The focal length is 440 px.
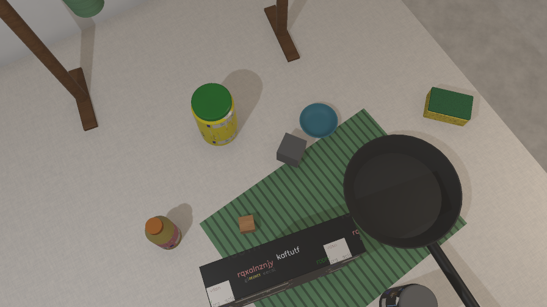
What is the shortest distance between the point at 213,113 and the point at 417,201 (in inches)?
18.07

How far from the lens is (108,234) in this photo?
90.4 cm

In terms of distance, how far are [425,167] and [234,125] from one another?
1.374ft

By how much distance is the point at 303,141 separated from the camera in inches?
36.28

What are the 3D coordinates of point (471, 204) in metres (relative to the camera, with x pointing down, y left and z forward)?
(0.107, -0.416, 0.924)

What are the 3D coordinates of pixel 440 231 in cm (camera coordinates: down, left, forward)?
(15.4, -33.1, 87.3)

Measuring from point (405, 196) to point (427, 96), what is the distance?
0.792 ft

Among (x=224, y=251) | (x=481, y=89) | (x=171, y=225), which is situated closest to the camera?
(x=171, y=225)

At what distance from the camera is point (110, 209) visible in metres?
0.92

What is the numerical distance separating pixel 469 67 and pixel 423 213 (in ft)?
3.73

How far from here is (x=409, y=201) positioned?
0.92 meters

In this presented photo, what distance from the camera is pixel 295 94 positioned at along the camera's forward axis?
1.01 metres

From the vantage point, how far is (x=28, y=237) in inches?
35.51

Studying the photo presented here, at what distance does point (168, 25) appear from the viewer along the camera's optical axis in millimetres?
1079

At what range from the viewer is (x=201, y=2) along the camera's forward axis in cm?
110.3

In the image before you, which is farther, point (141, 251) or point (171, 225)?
point (141, 251)

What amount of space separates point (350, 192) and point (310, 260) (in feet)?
1.13

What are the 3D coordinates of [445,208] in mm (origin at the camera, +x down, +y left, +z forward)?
(114, -354, 906)

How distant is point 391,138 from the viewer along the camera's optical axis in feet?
3.06

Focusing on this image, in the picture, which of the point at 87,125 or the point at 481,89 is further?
the point at 481,89

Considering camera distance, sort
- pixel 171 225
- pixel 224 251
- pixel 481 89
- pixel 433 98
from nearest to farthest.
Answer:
pixel 171 225 < pixel 224 251 < pixel 433 98 < pixel 481 89

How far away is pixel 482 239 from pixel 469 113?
0.27 m
